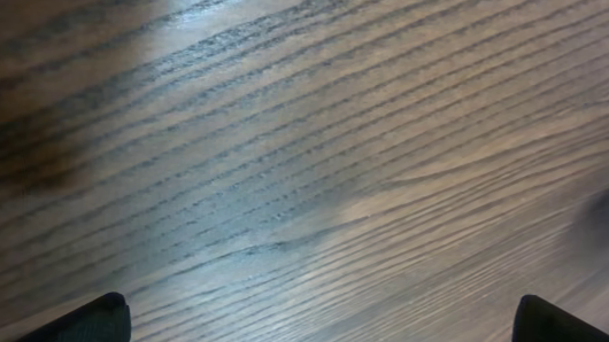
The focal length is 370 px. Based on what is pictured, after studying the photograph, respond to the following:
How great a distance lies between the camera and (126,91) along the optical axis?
0.11 metres

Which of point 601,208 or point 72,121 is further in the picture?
point 601,208

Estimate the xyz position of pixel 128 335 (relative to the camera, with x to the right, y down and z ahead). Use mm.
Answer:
(-45, 42, 94)

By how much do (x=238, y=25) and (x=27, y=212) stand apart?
0.276ft

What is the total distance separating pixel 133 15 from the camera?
10.3 cm

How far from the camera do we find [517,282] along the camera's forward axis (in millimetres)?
251

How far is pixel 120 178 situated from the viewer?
119 mm

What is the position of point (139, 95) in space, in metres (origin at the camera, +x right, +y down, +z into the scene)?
(-0.048, -0.022, 0.111)

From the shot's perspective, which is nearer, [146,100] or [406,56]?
[146,100]

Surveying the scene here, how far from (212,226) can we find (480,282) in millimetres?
180

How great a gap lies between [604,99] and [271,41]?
0.649 ft

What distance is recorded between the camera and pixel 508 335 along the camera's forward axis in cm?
27.9

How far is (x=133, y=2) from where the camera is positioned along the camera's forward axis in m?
0.10

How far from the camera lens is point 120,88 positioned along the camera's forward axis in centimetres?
10.9

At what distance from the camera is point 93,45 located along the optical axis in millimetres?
102

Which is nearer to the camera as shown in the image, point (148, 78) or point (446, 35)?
point (148, 78)

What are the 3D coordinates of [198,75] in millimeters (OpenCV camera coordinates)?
(-32, -29, 115)

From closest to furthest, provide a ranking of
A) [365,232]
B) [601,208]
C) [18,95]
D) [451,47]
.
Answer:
[18,95], [451,47], [365,232], [601,208]

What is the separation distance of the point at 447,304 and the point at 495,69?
14.3 cm

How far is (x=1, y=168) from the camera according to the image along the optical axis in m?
0.10

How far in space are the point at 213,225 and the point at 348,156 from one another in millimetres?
59

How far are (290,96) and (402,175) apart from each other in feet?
0.22

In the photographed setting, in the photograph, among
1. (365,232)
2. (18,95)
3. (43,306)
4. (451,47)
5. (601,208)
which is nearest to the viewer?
(18,95)
